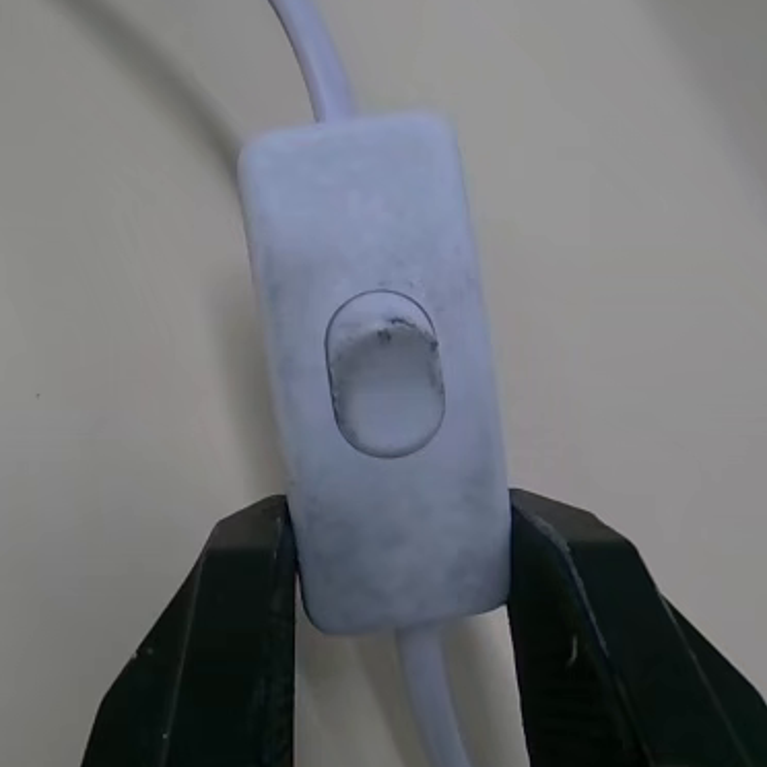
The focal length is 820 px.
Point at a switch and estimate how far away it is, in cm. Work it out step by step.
Pixel: (370, 372)
Edges: (375, 291), (396, 457)
Apparent size = √((396 - 375)² + (457 - 291)²) = 167 px
Real size ≈ 1.7 cm
Distance from the camera = focal length × real size / apparent size = 820 × 1.7 / 167 = 8.3 cm
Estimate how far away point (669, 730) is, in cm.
6.1
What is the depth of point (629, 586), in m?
0.071
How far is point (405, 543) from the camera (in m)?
0.086
